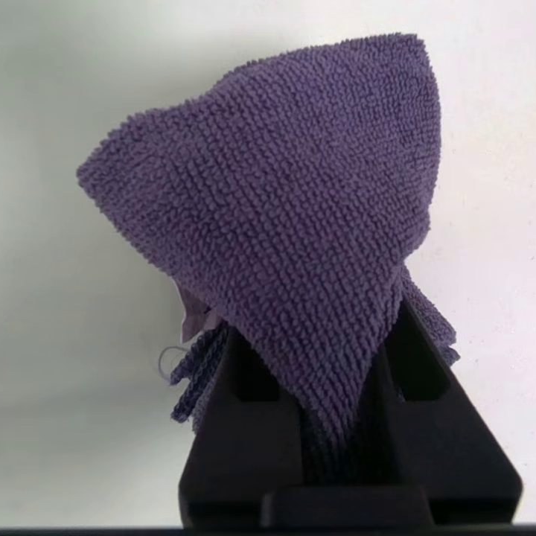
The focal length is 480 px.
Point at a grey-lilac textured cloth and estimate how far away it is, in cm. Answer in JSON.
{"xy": [262, 183], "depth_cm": 8.5}
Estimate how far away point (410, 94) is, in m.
0.100
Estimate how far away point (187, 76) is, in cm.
16.7
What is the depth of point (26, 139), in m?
0.167
